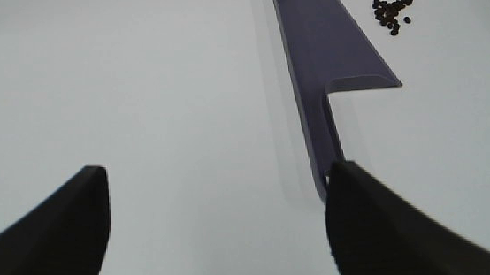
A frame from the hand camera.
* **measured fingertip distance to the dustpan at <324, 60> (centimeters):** 41.2
